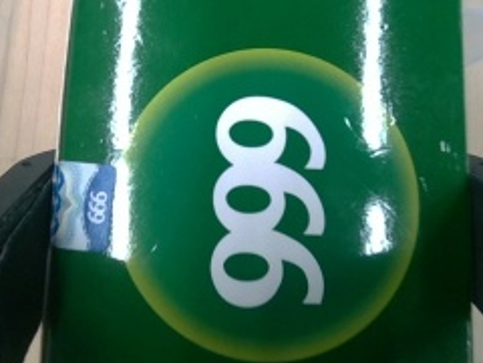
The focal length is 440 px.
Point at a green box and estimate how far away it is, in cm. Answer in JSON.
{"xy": [260, 267], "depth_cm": 7.5}
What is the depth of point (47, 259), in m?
0.079
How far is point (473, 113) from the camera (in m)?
0.178
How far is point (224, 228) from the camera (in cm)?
7.6
